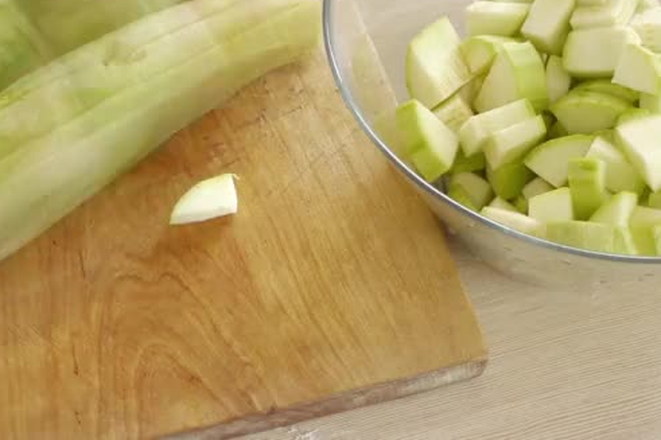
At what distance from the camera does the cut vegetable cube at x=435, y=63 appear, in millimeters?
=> The camera is 522 millimeters from the cut vegetable cube at x=435, y=63.
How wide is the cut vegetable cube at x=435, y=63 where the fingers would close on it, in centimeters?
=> 2.7 centimeters or so.
